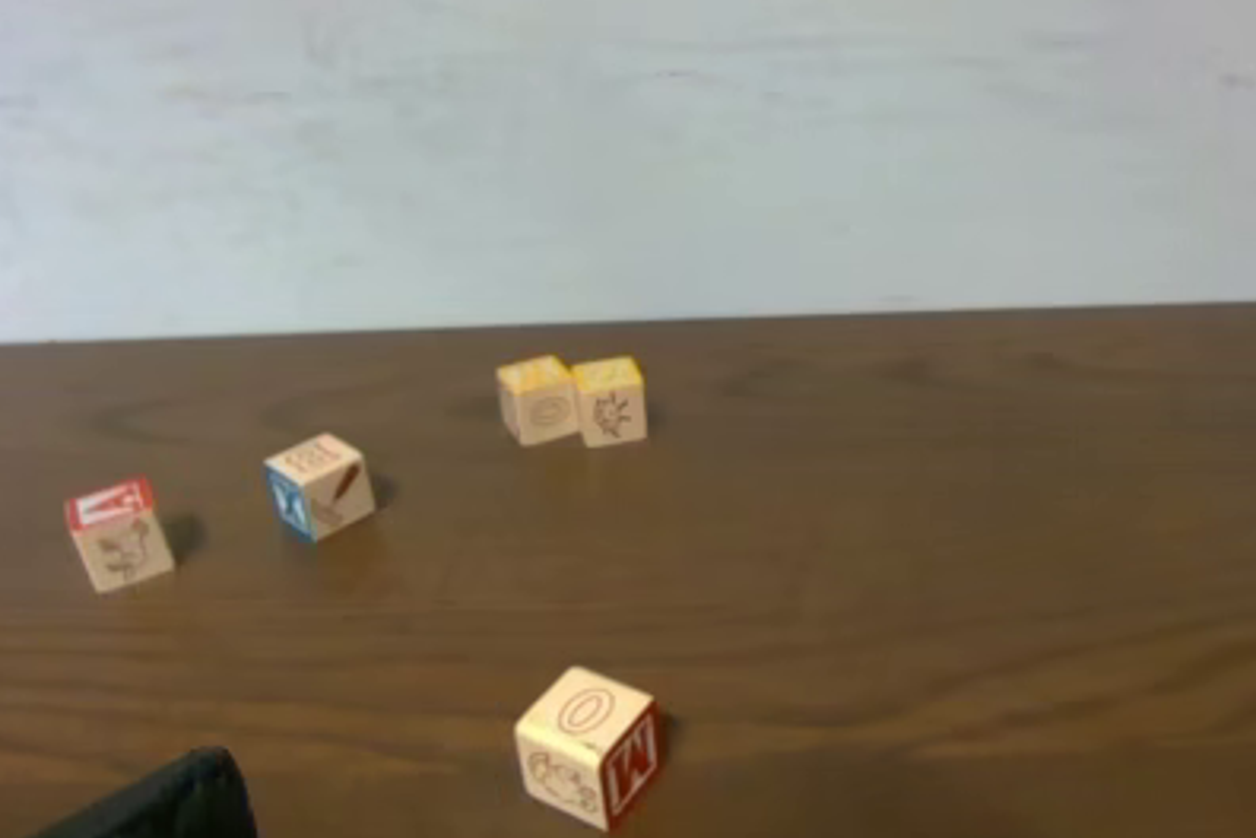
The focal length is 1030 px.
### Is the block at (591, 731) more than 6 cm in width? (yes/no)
No.

